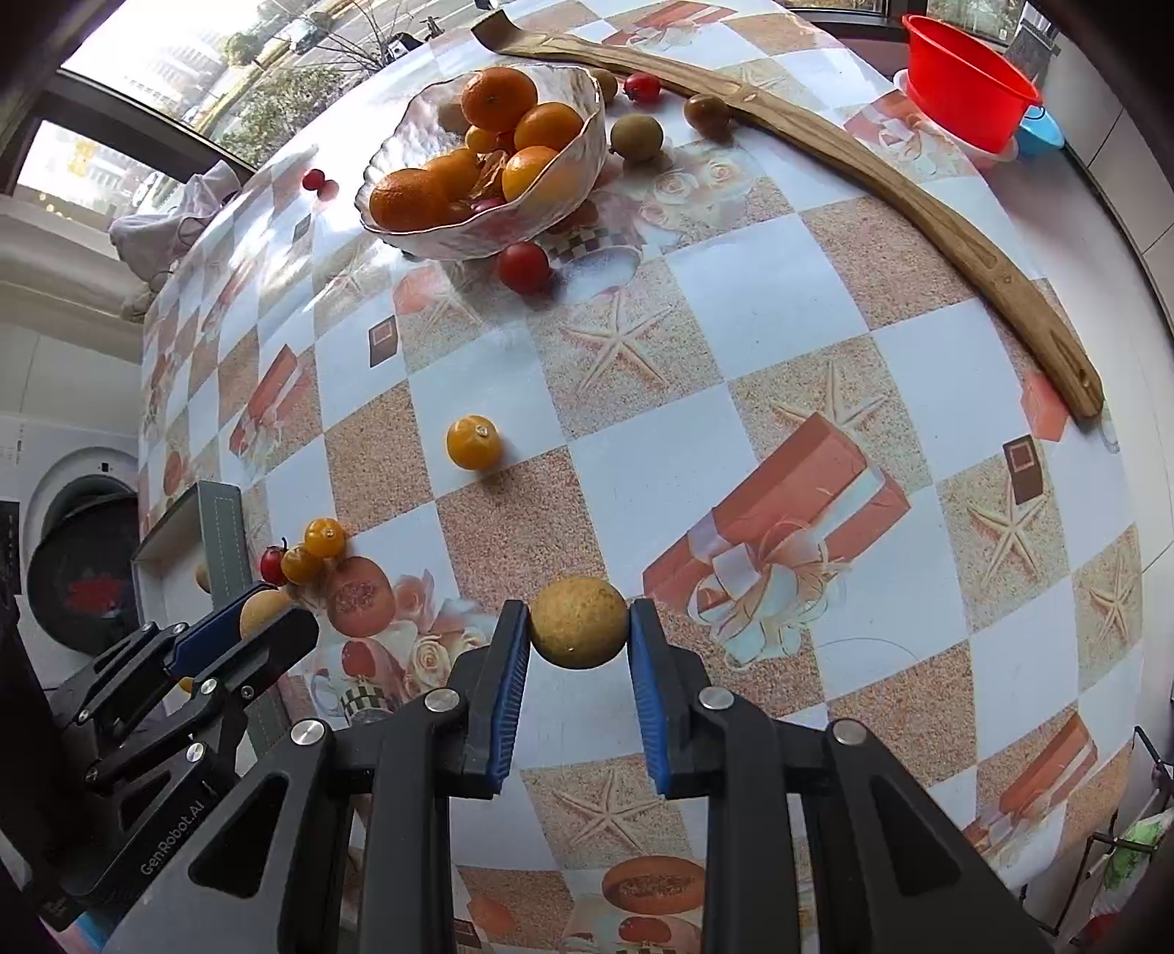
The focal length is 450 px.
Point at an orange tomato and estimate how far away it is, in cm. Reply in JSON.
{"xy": [475, 442], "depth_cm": 17.1}
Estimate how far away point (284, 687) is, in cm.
22.9
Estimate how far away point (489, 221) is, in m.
0.149
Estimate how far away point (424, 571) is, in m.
0.196
